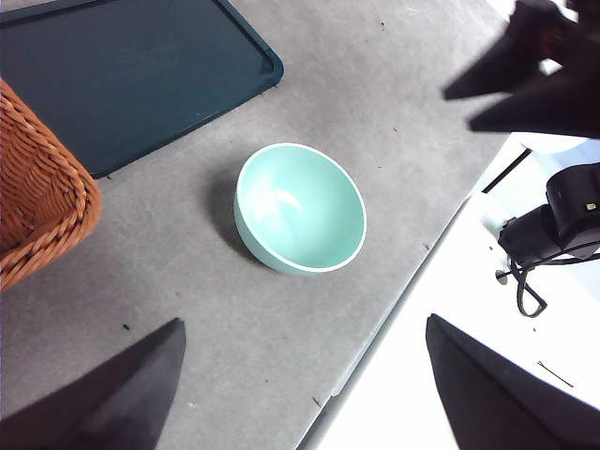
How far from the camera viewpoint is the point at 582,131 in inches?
7.71

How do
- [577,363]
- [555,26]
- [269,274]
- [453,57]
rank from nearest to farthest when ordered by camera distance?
[555,26]
[269,274]
[577,363]
[453,57]

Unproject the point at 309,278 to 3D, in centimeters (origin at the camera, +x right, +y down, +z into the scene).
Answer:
(0.2, 5.0, 39.6)

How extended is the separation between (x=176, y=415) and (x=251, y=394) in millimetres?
56

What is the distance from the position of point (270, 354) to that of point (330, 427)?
76 mm

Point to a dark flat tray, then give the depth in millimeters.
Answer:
[142,66], 401 millimeters

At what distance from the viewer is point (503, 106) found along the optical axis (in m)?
0.21

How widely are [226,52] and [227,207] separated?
0.19 meters

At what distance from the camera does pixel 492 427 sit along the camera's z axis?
8.6 cm

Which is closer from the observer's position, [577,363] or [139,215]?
[139,215]

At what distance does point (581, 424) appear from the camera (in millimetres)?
70

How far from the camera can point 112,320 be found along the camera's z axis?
304 millimetres

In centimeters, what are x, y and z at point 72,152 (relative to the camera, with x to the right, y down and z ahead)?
(-18.4, -5.8, 33.6)

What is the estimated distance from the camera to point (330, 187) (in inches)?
15.86

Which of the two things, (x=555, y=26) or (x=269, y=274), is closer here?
(x=555, y=26)

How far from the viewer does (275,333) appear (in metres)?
0.36

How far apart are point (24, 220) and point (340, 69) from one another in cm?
39.8

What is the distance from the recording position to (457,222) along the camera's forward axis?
0.52 metres
